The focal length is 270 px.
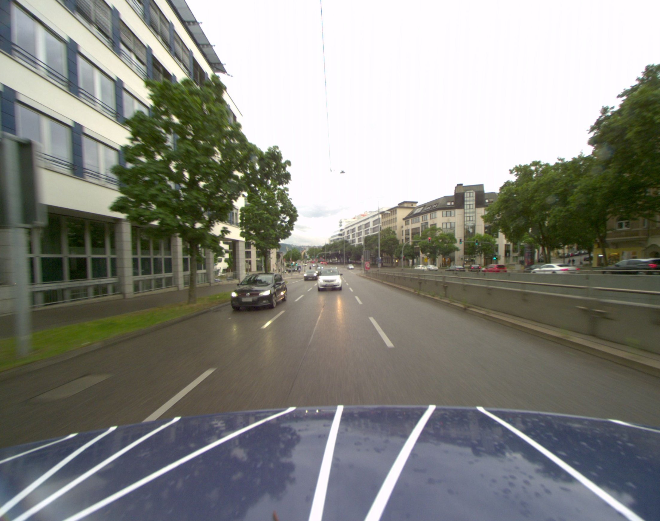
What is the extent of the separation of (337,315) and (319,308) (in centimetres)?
182

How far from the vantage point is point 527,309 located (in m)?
6.26

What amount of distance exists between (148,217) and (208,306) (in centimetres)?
464

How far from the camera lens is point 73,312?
11.1 meters

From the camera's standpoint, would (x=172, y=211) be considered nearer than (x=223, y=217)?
Yes

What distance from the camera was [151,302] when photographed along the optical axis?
14.2 m

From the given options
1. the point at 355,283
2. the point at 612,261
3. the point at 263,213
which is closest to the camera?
the point at 263,213

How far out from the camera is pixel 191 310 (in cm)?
1122

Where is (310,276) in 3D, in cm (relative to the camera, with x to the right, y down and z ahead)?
(-253, 216, 3602)

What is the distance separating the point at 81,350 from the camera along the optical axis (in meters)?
5.87

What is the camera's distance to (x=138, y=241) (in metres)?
18.9

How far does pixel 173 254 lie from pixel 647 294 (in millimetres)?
29132

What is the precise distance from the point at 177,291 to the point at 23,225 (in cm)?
1562

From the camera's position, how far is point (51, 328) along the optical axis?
8.29 m

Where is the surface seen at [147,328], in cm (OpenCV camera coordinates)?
(-517, 196, 788)

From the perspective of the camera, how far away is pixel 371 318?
859cm

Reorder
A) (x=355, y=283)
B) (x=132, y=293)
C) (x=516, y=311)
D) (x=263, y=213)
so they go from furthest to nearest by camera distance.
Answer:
1. (x=355, y=283)
2. (x=263, y=213)
3. (x=132, y=293)
4. (x=516, y=311)

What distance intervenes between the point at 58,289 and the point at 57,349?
25.8 ft

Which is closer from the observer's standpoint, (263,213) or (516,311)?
(516,311)

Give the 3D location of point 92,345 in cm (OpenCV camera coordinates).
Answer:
(-524, 188, 618)

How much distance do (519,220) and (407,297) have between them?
3339cm

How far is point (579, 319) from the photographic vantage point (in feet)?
15.9
